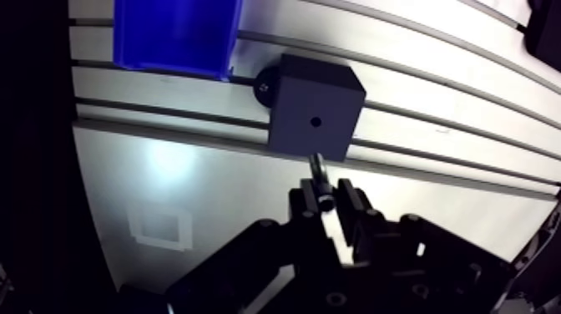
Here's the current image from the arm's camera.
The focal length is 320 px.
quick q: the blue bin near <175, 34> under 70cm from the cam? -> Yes
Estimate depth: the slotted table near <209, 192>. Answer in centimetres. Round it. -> Roughly 40cm
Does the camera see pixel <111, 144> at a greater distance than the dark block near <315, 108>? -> Yes
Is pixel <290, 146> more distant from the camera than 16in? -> No
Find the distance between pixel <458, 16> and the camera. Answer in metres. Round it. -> Roughly 0.27m
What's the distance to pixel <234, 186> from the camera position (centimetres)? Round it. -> Roughly 40cm
